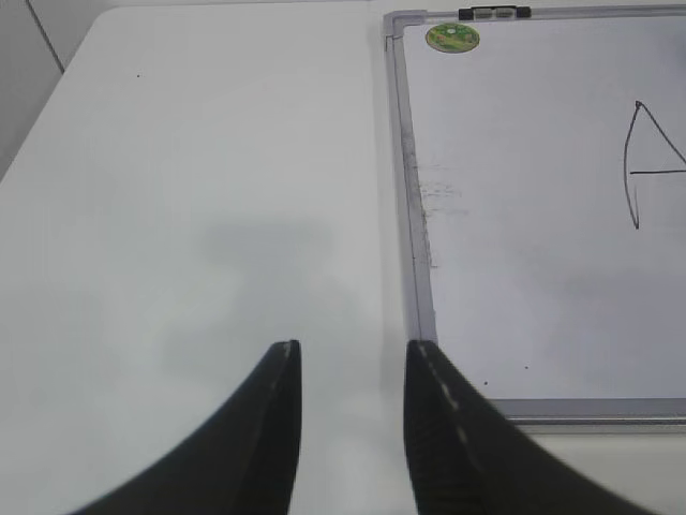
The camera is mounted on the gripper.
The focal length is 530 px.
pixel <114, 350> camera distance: 0.35 m
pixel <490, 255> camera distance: 0.38 m
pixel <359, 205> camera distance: 0.42 m
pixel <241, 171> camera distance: 0.45 m
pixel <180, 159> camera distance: 0.46 m
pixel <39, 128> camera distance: 0.50 m
